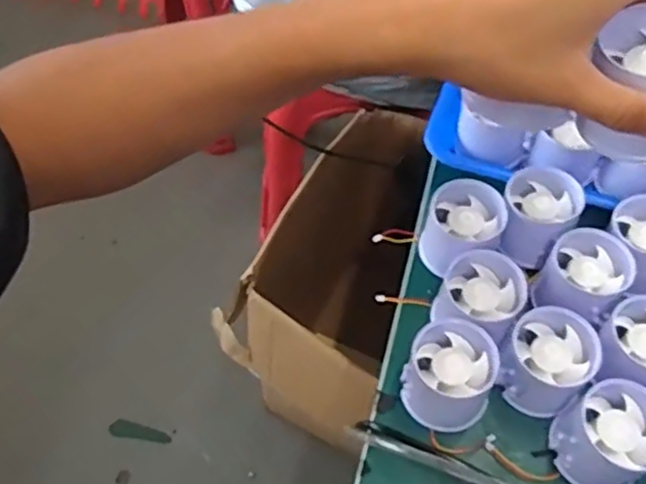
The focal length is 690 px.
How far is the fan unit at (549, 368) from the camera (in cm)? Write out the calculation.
Endpoints: (580, 315), (511, 405)
Physical span ≈ 7.2 cm
Apparent span = √((580 - 511)² + (405 - 315)²) = 113 px
Depth = focal length × physical span / apparent span = 690 × 7.2 / 113 = 44.0 cm
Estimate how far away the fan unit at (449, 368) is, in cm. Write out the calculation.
Endpoints: (449, 317), (449, 433)
Physical span ≈ 7.2 cm
Apparent span = 433 - 317 = 116 px
Depth = focal length × physical span / apparent span = 690 × 7.2 / 116 = 42.8 cm
